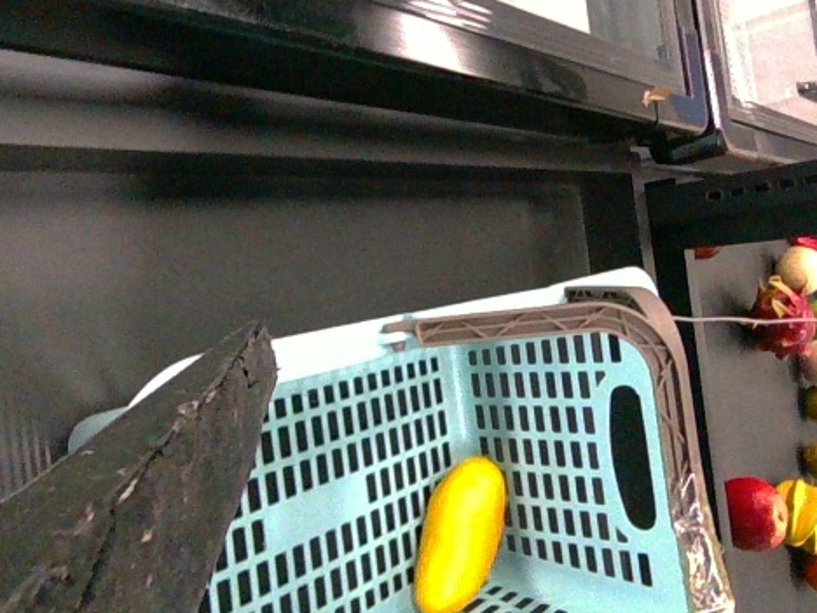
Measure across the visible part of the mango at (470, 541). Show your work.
True size ≈ 6.2 cm
Edge pixels: (423, 529), (498, 548)
Size in the image = sqrt((498 - 423)^2 + (548 - 529)^2) = 77 px
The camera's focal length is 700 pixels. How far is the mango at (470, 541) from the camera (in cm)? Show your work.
Depth = focal length * true size / size in the image = 700 * 6.2 / 77 = 56.4 cm
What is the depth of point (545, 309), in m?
0.31
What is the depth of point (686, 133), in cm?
72.6
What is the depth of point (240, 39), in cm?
35.2
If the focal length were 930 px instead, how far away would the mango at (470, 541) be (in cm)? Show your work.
Depth = focal length * true size / size in the image = 930 * 6.2 / 77 = 74.9 cm
